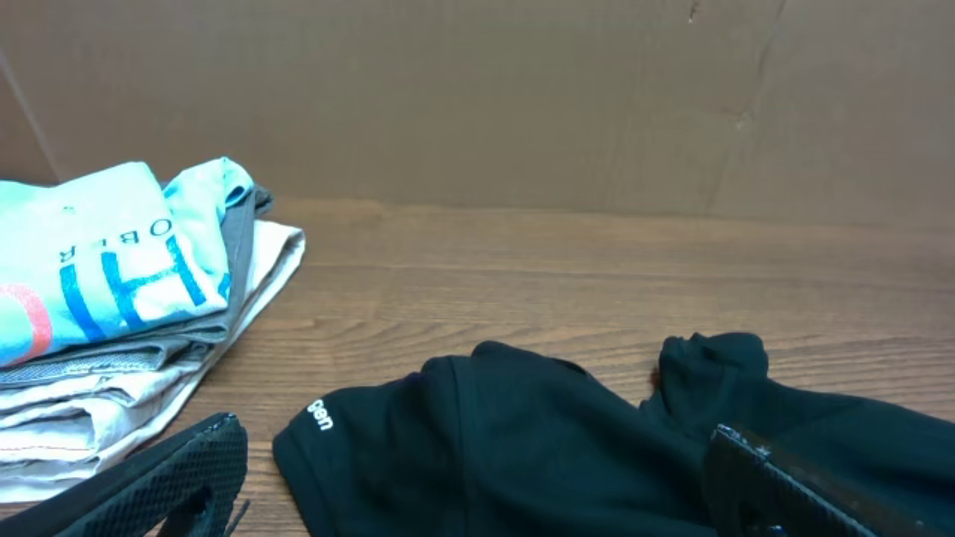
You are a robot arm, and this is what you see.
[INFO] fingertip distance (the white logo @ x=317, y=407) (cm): 21.0
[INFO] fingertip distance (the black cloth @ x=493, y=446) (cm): 12.6
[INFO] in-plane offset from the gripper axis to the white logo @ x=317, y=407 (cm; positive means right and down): [-9.3, 12.2]
